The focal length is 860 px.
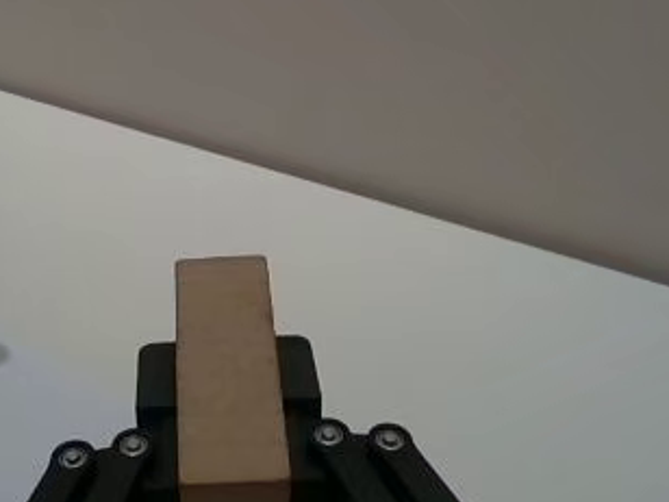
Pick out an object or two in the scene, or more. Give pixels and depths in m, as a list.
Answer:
- stamp (226, 385): 0.149 m

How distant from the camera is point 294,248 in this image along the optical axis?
43.4cm

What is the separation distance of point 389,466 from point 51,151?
397 millimetres

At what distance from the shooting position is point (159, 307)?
391mm

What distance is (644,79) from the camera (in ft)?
1.244

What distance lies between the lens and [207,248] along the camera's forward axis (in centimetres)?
42.7

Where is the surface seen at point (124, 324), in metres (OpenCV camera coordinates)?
(-0.094, 0.033, 0.380)

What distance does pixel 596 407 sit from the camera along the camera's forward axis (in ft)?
1.206

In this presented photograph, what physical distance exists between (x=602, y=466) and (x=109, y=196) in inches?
10.60

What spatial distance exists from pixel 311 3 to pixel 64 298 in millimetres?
187

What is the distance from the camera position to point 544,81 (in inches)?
15.65

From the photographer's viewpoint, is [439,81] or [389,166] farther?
[389,166]

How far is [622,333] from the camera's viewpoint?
405mm

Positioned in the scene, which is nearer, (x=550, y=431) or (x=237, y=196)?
(x=550, y=431)

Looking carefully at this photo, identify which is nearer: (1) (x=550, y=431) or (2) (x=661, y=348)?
(1) (x=550, y=431)

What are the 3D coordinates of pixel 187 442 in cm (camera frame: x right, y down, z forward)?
(-2.4, 3.1, 14.3)

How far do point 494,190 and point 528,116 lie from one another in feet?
0.156

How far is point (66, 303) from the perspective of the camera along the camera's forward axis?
38.6cm
